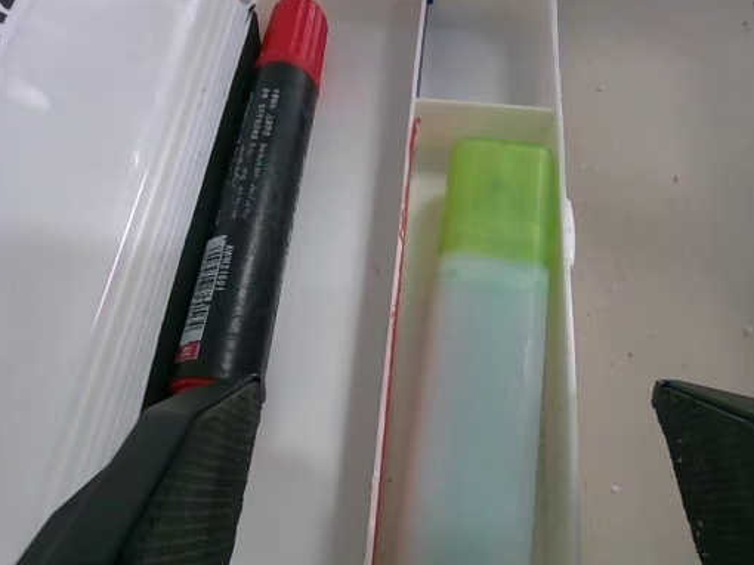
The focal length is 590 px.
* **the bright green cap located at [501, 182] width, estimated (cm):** 2.4
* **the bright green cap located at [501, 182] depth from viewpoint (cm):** 13.2
